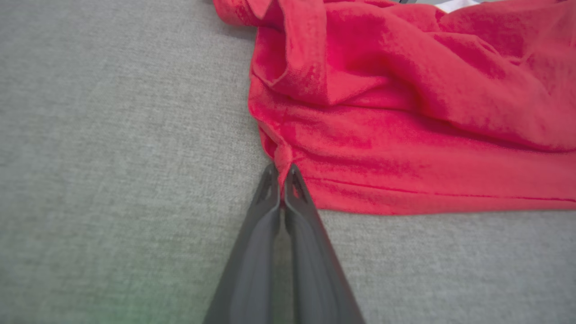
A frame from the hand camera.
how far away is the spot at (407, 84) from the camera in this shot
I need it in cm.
around 11.7 cm
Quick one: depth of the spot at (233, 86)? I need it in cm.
around 11.4 cm
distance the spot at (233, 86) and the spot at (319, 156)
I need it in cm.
around 5.8 cm
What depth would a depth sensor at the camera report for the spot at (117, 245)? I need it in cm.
around 7.3 cm
